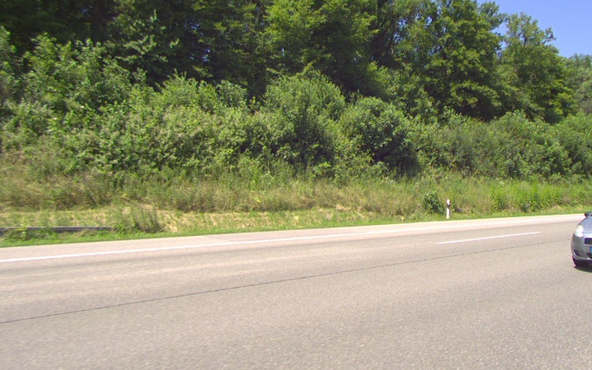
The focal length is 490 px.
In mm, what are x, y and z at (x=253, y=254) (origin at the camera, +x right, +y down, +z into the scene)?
(-1000, 1581, 11556)

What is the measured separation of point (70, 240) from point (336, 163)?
16134mm

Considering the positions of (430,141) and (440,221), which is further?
(430,141)

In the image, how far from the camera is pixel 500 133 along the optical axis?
43808 mm

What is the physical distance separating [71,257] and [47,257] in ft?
1.70

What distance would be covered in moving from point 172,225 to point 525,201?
26.8m

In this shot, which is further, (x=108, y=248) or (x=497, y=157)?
(x=497, y=157)

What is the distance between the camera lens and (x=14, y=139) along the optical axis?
18.7 m

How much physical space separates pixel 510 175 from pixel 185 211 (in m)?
29.0

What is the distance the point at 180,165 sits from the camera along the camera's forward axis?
22018 millimetres

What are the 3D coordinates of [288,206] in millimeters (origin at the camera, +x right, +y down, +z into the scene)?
(-332, 981, 23184)

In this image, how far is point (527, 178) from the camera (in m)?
40.6

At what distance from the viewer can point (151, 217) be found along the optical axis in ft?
59.1

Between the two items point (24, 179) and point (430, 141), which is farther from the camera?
point (430, 141)

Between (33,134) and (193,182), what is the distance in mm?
6432

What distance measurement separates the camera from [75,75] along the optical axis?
871 inches

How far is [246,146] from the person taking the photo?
81.0ft

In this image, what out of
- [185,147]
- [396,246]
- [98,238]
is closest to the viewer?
[396,246]

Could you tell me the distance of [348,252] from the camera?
11.6m

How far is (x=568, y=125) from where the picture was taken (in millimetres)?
51904

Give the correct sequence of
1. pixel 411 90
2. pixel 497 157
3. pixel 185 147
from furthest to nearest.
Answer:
pixel 411 90 → pixel 497 157 → pixel 185 147

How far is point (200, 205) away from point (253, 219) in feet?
7.62

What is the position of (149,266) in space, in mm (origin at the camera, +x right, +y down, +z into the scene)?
(-2897, 1557, 9853)
